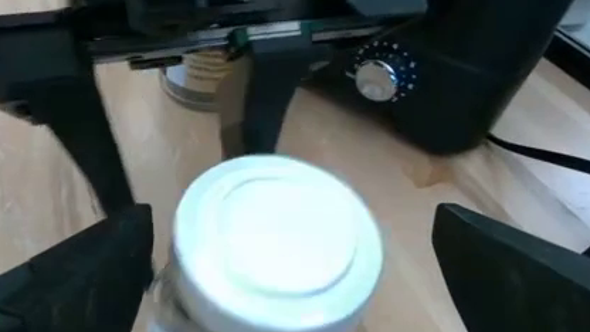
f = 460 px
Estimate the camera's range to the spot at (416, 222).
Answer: 258 millimeters from the camera.
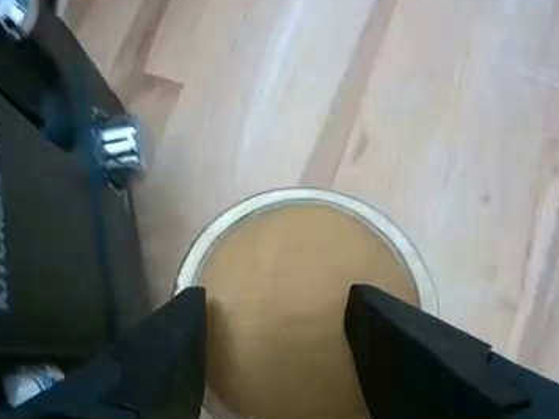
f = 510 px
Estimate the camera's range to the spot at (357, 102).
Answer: 244 millimeters from the camera.
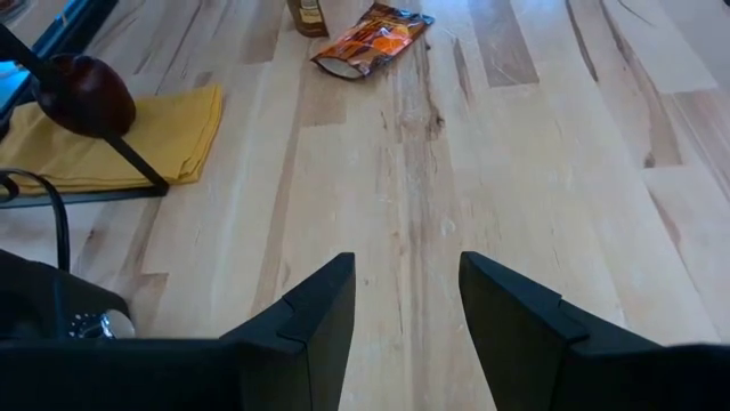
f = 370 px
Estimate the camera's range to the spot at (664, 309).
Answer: 215 millimeters from the camera.
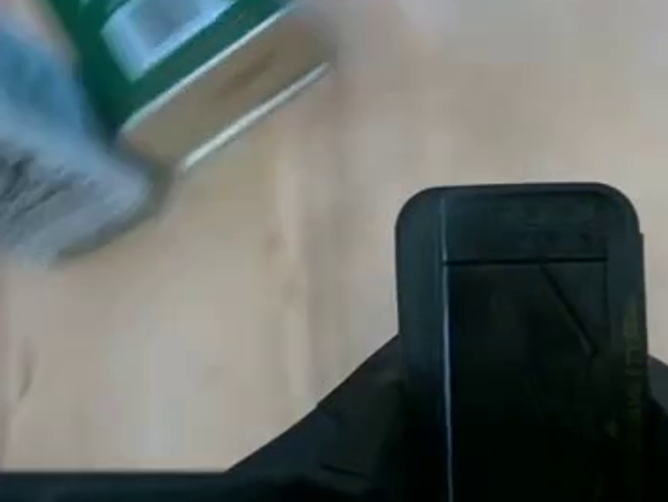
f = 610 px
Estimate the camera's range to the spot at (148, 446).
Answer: 183 millimeters from the camera.
